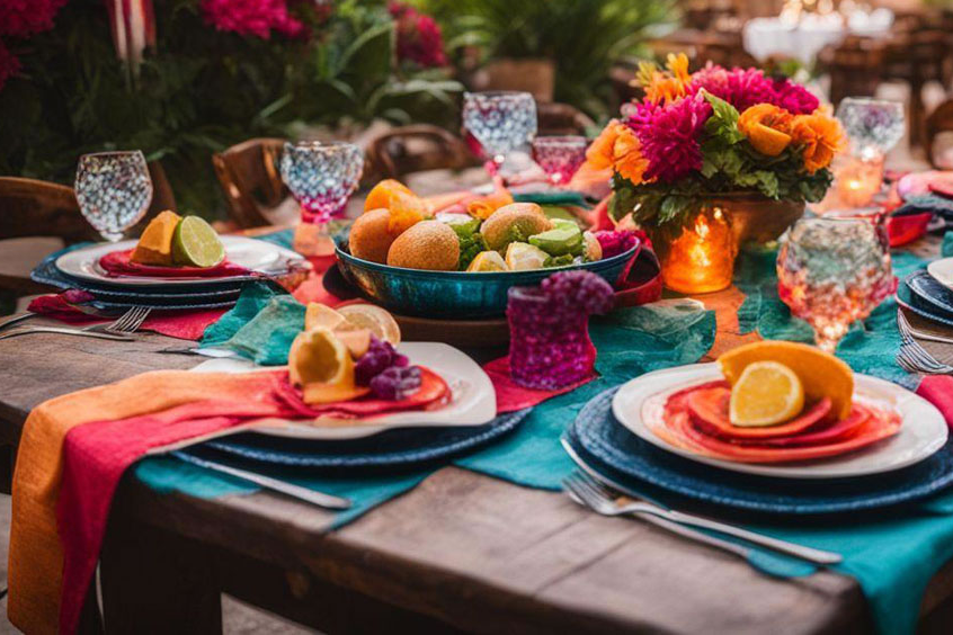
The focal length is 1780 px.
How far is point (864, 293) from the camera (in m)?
1.603
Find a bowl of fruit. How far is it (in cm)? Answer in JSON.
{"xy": [470, 257], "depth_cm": 179.7}
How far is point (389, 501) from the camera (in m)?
1.356
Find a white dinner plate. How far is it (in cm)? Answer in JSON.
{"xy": [843, 465], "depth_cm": 135.9}
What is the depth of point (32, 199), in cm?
236.5
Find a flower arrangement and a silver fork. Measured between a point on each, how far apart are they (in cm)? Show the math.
Flower arrangement: pixel (713, 142), depth ≈ 195.8 cm
Silver fork: pixel (642, 507), depth ≈ 132.6 cm
Offset across the image ≈ 32.6 cm
Depth offset = 195.8 − 132.6 = 63.2 cm
Distance = √(offset across the image² + depth offset²) = √(32.6² + 63.2²) = 71.1 cm
